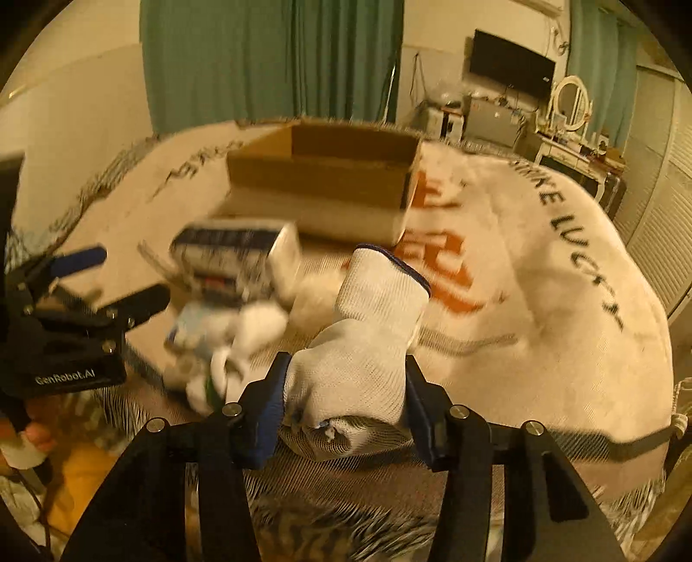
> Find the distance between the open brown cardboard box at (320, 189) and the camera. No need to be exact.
approx. 258 mm
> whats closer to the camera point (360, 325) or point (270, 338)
point (360, 325)
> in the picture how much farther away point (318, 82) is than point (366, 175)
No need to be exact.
approx. 1515 mm
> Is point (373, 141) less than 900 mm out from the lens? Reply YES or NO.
YES
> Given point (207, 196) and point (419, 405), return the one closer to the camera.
point (419, 405)
